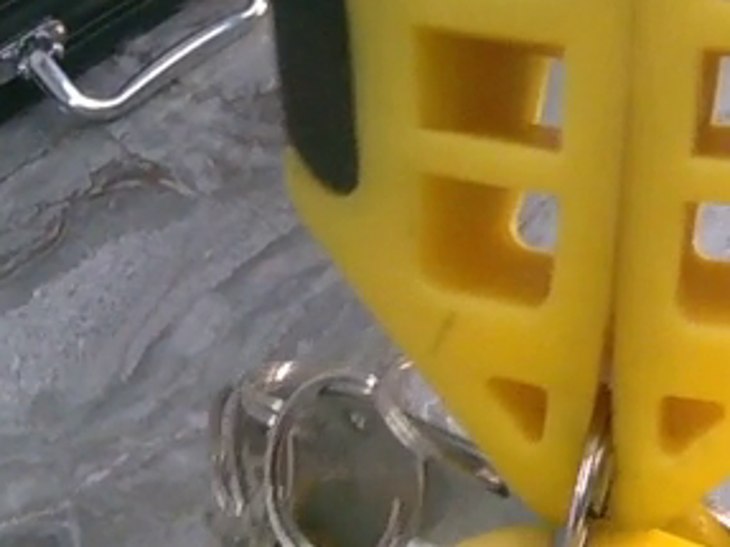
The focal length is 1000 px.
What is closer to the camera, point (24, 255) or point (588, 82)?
point (588, 82)

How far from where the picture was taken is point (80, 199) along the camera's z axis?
0.39 metres

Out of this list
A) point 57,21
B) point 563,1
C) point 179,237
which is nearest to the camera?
point 563,1

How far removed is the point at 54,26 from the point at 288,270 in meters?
0.16

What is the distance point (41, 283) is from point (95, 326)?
33 mm

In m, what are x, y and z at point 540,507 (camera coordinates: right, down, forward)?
(0.015, 0.020, 0.086)

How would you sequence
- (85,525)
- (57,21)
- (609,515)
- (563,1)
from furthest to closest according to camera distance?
1. (57,21)
2. (85,525)
3. (609,515)
4. (563,1)

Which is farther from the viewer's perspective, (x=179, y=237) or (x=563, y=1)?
(x=179, y=237)

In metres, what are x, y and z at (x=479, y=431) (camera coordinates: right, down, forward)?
(0.010, 0.013, 0.085)

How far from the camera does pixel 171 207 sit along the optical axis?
0.38m

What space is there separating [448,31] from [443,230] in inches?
0.68

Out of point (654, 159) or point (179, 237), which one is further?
point (179, 237)

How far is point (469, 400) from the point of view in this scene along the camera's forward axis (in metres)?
0.08

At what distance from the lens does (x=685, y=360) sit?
0.07 metres

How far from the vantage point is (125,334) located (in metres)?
0.34

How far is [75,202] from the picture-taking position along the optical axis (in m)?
0.39

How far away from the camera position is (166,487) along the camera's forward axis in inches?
11.61

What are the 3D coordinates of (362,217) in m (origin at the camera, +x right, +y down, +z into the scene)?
(0.000, -0.004, 0.079)

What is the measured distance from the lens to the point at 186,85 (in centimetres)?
42.5

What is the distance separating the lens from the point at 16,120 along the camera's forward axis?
43.2 centimetres

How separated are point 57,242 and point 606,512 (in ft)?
1.05
